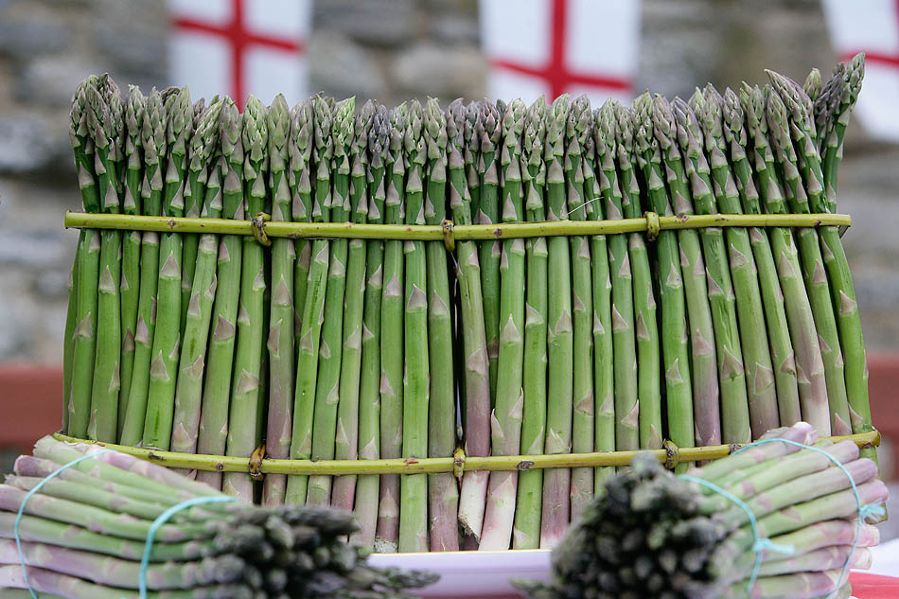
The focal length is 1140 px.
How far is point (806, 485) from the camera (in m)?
0.496
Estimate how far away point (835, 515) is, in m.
0.499
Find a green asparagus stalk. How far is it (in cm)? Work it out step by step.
Position in the image: (441, 341)
Edges: (433, 98), (445, 549)
Size in the image = √((445 − 433)² + (549 − 98)²) = 451 px
Actual size ≈ 22.1 cm
Depth = focal length × actual size ÷ size in the image = 1140 × 22.1 ÷ 451 = 55.9 cm
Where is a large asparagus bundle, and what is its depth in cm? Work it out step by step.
Position in the image: (467, 329)
Edges: (69, 307), (847, 278)
Size in the image = √((847 − 69)² + (307 − 278)²) = 779 px
Actual size ≈ 38.2 cm
Depth = focal length × actual size ÷ size in the image = 1140 × 38.2 ÷ 779 = 55.9 cm
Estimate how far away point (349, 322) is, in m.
0.557
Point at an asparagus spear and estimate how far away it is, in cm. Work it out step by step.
Position in the image: (509, 338)
Edges: (502, 546), (517, 99)
Size in the image = √((517 − 502)² + (546 − 99)²) = 447 px
Actual size ≈ 21.8 cm
Depth = focal length × actual size ÷ size in the image = 1140 × 21.8 ÷ 447 = 55.6 cm
